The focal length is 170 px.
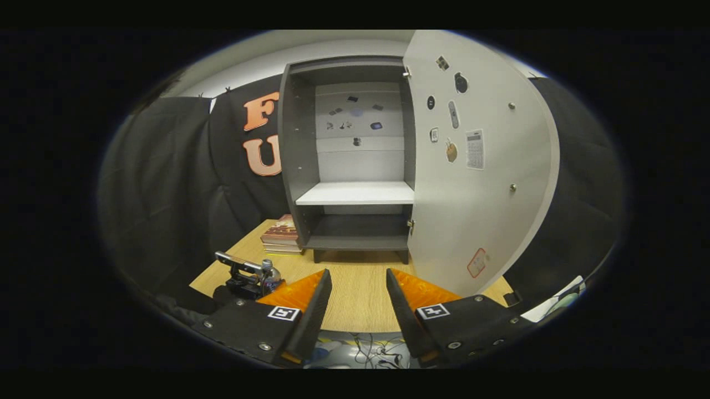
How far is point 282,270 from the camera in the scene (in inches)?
23.22

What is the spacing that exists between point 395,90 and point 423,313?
34.83 inches

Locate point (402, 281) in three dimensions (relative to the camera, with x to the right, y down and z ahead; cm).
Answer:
(3.8, 6.3, 12.1)

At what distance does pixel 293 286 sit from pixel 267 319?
54 millimetres

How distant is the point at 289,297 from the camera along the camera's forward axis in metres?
0.096

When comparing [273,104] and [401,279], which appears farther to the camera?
[273,104]

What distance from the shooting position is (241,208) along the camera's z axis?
3.330 ft

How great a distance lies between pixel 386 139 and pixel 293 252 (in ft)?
2.343

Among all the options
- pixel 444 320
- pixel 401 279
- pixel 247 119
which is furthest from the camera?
pixel 247 119

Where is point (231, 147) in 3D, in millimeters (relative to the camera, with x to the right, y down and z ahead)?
(-831, -498, 776)

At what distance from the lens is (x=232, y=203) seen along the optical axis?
3.187 ft

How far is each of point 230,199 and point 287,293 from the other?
1.222 meters

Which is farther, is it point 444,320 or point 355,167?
point 355,167

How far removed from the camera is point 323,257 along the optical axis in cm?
65.8

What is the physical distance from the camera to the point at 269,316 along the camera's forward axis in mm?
62

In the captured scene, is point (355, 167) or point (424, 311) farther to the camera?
point (355, 167)

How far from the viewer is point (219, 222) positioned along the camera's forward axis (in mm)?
1009

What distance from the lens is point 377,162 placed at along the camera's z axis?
29.14 inches

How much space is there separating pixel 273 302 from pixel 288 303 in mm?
11

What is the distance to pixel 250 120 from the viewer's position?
73.9 cm

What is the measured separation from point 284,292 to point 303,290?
1.5 cm

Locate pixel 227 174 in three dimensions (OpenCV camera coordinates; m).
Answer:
(-0.880, -0.301, 0.856)

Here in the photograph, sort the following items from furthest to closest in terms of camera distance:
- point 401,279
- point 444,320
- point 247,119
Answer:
point 247,119
point 401,279
point 444,320
